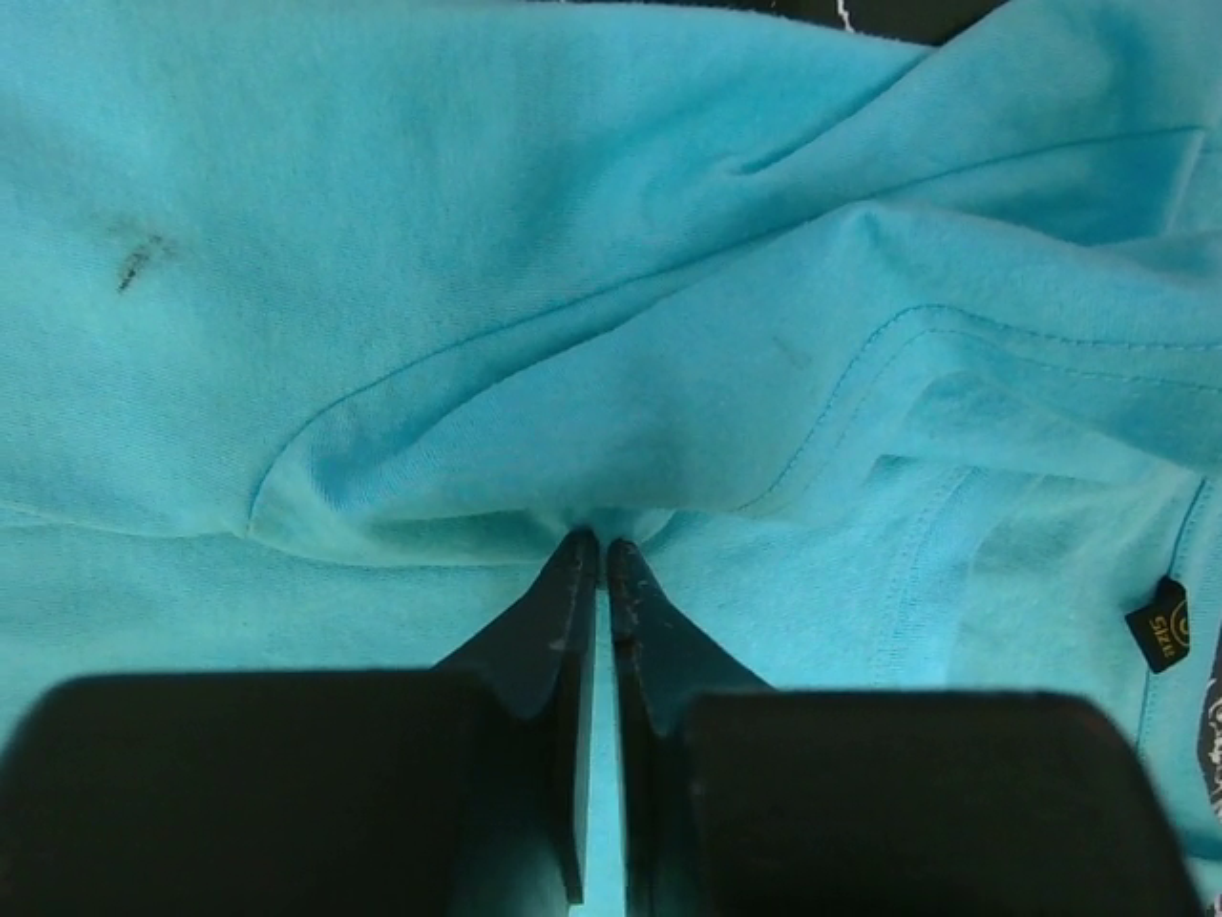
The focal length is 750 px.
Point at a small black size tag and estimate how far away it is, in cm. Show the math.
Pixel: (1159, 625)
Opposite edges: (1153, 602), (1183, 658)
Apparent span = √((1183 − 1153)² + (658 − 602)²) = 64 px
Actual span ≈ 1.6 cm
Distance from the camera = focal length × actual span ÷ apparent span = 750 × 1.6 ÷ 64 = 18.8 cm
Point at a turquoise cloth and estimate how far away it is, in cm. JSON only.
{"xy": [388, 295], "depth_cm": 12.6}
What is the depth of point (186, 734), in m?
0.032
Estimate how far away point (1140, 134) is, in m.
0.133
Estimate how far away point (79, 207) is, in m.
0.112
